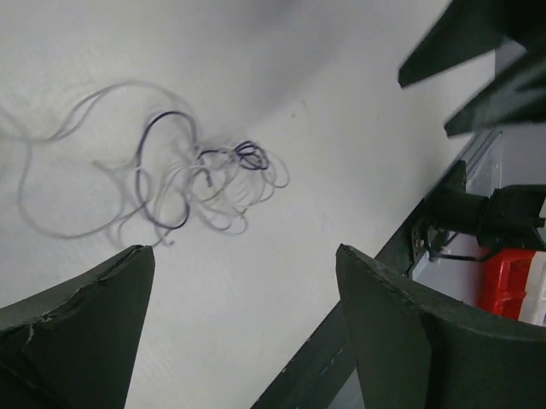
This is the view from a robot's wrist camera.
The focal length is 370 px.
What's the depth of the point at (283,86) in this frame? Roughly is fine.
30 centimetres

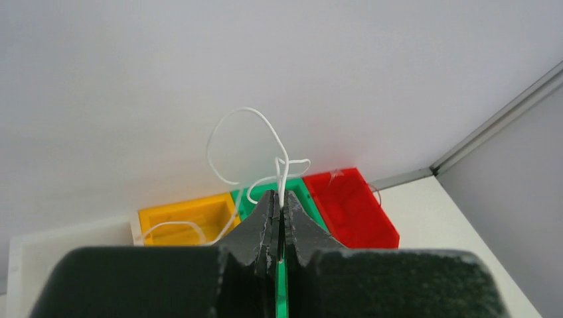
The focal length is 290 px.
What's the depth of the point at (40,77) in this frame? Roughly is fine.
18 centimetres

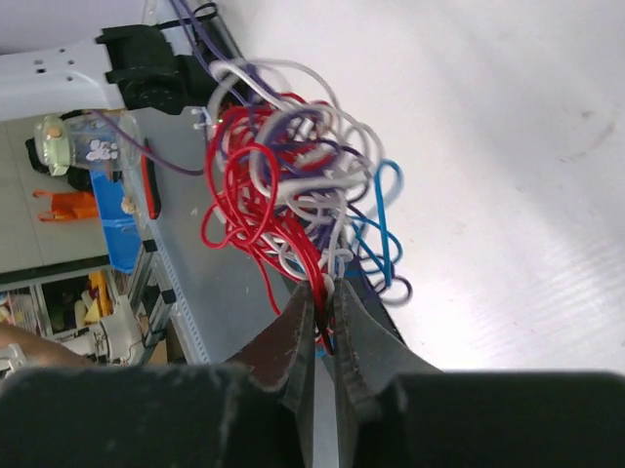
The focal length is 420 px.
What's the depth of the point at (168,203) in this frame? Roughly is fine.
81 centimetres

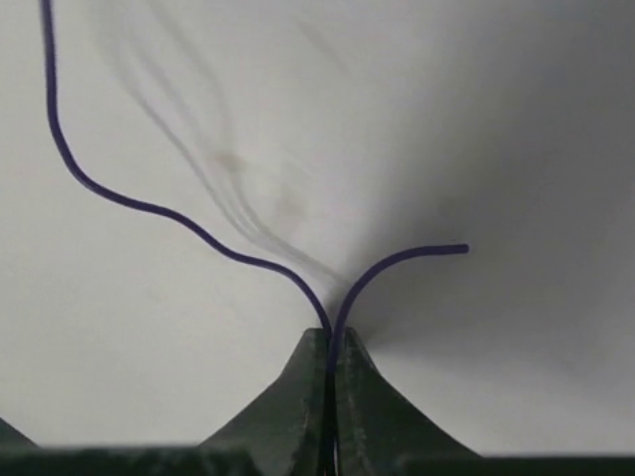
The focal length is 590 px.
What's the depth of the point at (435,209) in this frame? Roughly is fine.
11 centimetres

